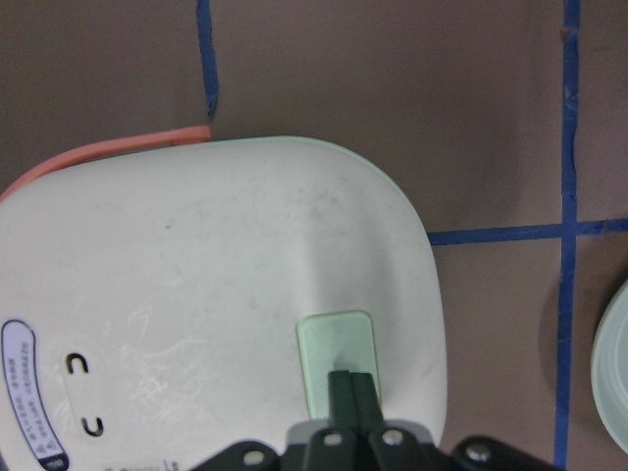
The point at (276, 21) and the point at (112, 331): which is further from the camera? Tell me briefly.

The point at (276, 21), it's more distant.

